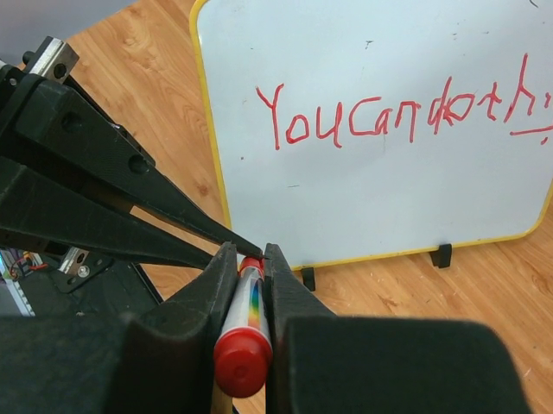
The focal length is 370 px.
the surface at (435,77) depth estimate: 32 centimetres
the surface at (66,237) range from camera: 14 centimetres
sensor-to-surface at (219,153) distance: 33 centimetres
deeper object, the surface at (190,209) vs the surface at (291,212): the surface at (291,212)
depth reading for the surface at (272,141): 33 centimetres
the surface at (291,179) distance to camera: 35 centimetres
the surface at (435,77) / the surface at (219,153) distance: 20 centimetres
